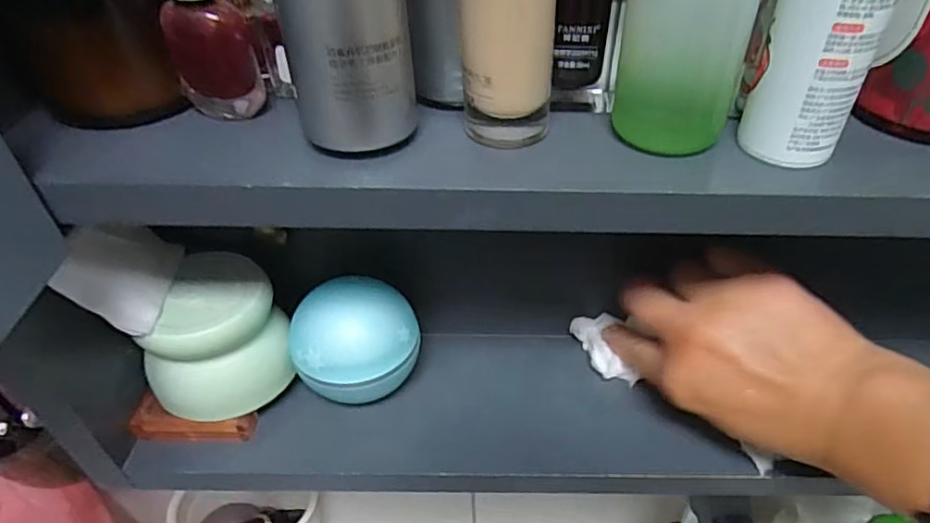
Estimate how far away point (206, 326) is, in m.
0.29
